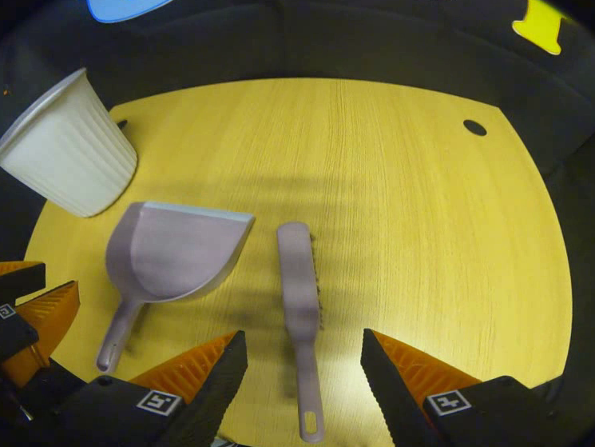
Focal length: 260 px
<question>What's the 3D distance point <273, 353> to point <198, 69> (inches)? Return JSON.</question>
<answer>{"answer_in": 25.6}</answer>
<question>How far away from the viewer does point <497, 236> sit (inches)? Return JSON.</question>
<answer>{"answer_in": 11.7}</answer>
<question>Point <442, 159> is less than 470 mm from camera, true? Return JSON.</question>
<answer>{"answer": true}</answer>
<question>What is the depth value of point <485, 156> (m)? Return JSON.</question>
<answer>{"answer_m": 0.371}</answer>
